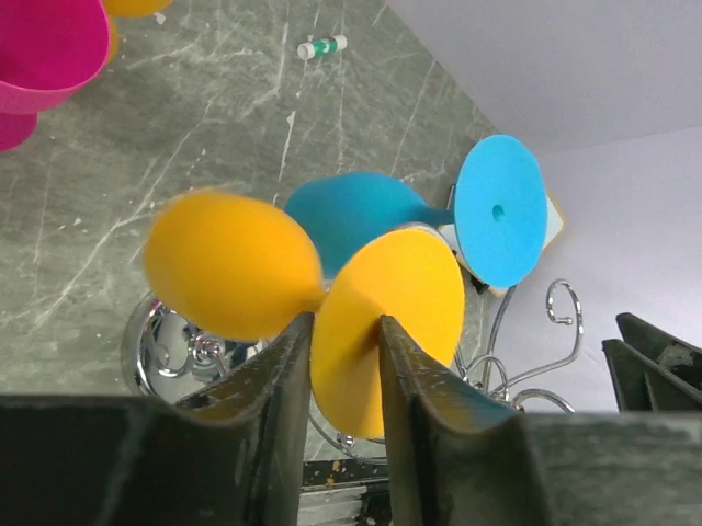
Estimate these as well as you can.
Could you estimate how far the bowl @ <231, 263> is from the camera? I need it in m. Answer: 0.196 m
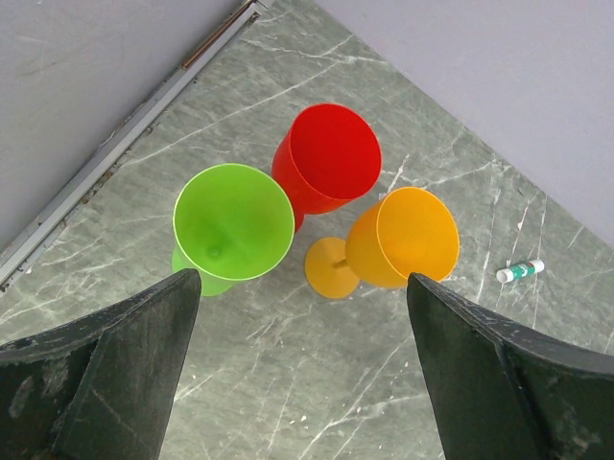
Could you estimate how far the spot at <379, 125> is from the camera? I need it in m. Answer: 0.535 m
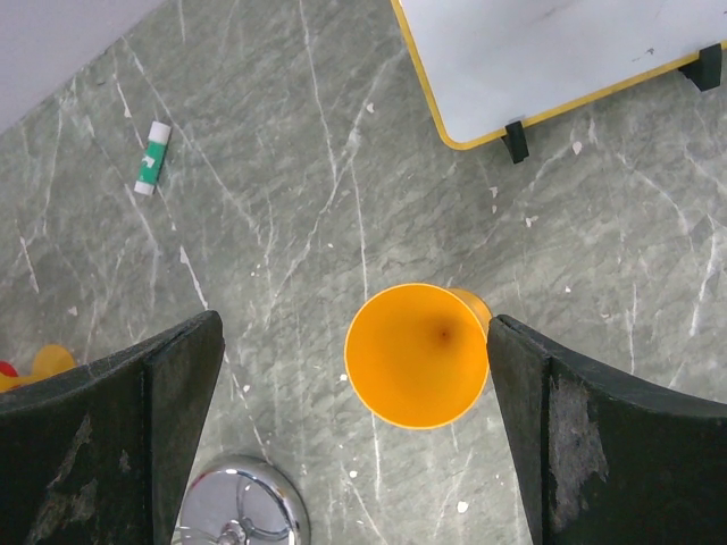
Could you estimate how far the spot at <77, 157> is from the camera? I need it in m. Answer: 0.552 m
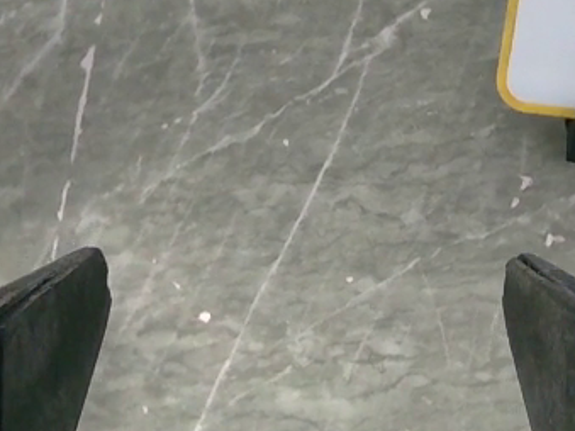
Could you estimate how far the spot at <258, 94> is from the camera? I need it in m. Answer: 0.486 m
